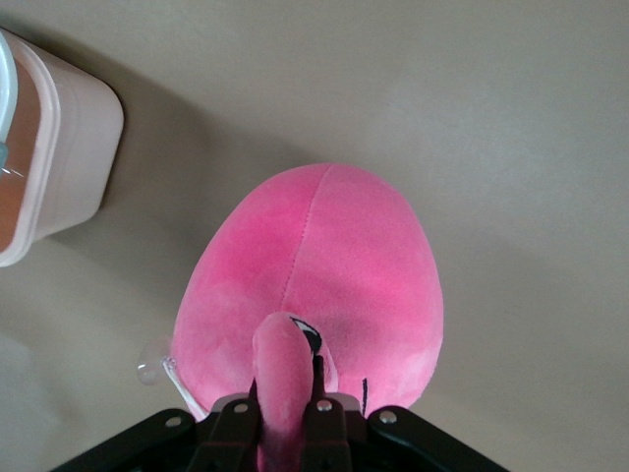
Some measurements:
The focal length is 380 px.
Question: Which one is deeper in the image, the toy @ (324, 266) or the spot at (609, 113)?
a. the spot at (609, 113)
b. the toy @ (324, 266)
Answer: a.

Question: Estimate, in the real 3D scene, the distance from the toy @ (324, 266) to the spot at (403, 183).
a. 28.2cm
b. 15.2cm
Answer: a.

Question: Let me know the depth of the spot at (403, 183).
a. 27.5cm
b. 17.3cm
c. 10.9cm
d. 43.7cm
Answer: d.

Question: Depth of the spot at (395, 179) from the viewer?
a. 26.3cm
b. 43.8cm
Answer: b.

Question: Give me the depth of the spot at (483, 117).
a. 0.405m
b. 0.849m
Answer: a.

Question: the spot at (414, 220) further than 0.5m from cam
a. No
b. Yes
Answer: a.

